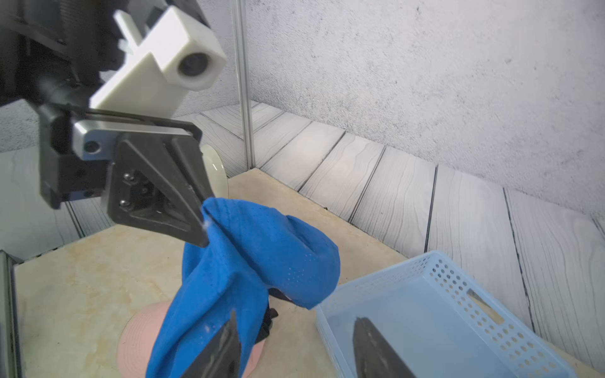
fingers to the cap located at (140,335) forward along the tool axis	17.9 centimetres.
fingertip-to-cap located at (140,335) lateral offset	29.1 centimetres to the left.
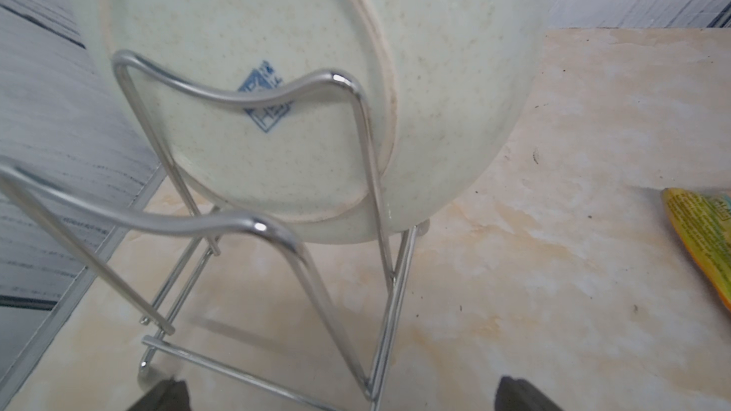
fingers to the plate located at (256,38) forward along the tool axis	4.2 centimetres.
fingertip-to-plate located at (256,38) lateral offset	2.1 centimetres to the left.
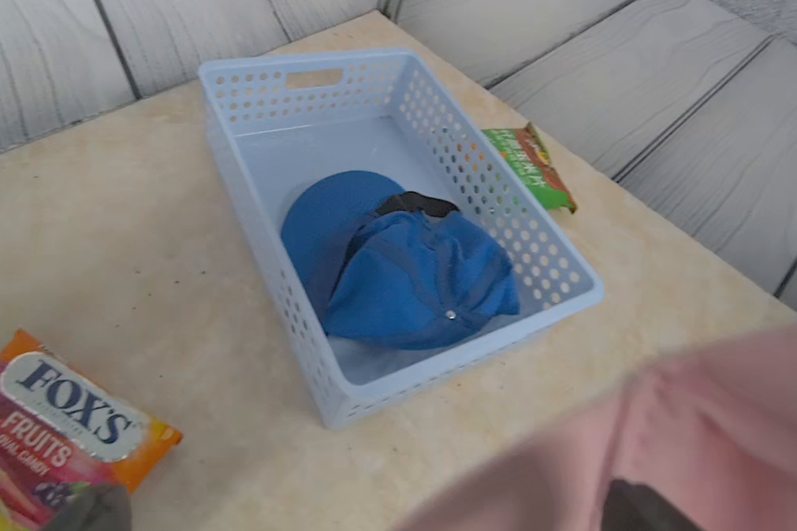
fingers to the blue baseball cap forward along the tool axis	28.5 centimetres.
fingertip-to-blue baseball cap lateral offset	4.0 centimetres to the right.
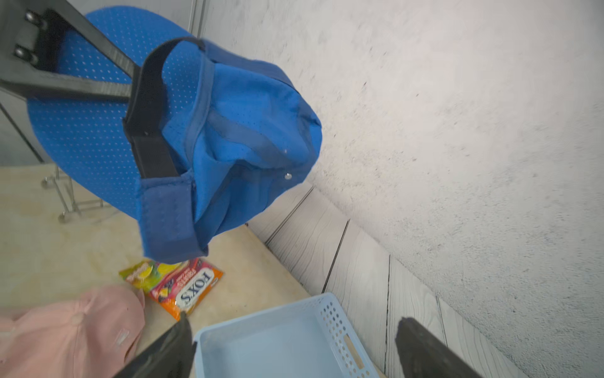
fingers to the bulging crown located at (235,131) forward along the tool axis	10.0 centimetres.
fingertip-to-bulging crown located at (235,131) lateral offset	4.8 centimetres to the left.
